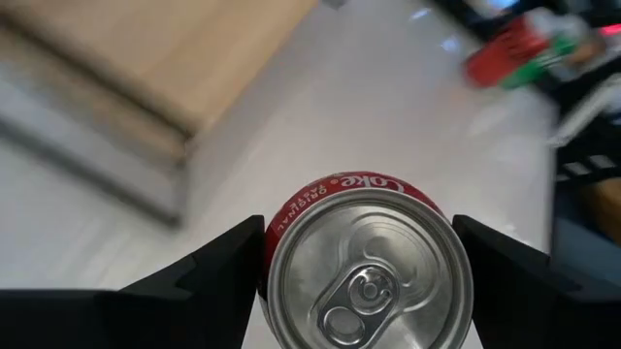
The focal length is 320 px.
Question: Need depth of the surface at (17, 160) from the camera.
[A] 13.0 cm
[B] 47.9 cm
[C] 6.8 cm
[D] 24.9 cm
Answer: [D] 24.9 cm

Question: Give me the range from the camera to the surface at (588, 211).
[A] 94.0 cm
[B] 53.3 cm
Answer: [A] 94.0 cm

Question: what is distance of the surface at (373, 19) to the camera
[A] 110.8 cm
[B] 48.5 cm
[C] 73.3 cm
[D] 32.1 cm
Answer: [B] 48.5 cm

Question: What's the depth of the surface at (178, 42) in this frame?
[A] 2.1 cm
[B] 4.3 cm
[C] 17.5 cm
[D] 8.7 cm
Answer: [C] 17.5 cm

